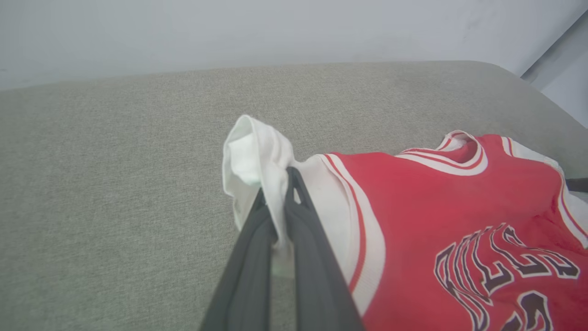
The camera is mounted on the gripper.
closer to camera (pixel [411, 152] vs the cushion seen at [115, 183]) - The cushion seen at [115, 183].
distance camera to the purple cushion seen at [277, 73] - Purple cushion not found.
